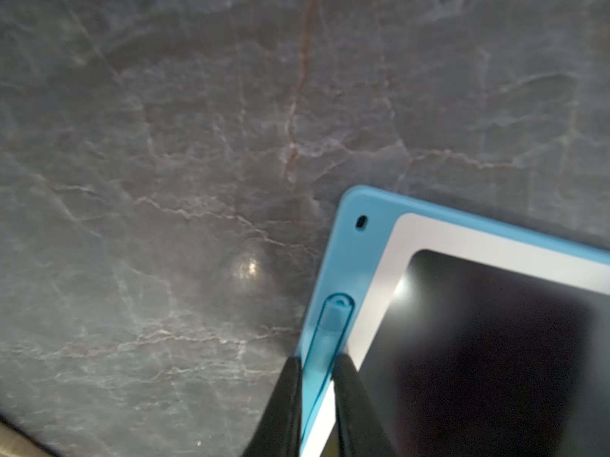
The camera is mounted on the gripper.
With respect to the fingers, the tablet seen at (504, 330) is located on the right.
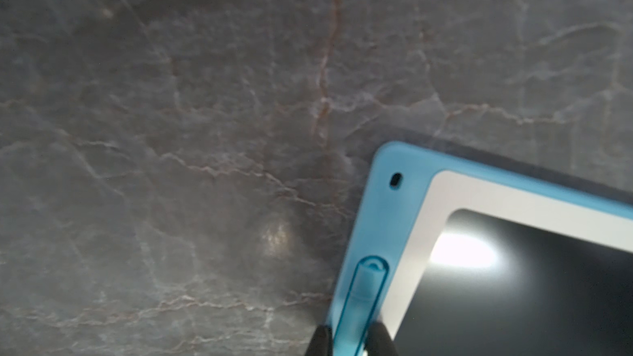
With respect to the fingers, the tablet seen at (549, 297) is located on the right.
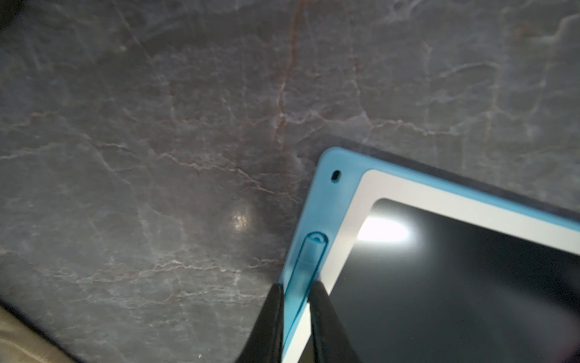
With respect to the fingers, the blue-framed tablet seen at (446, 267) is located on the right.
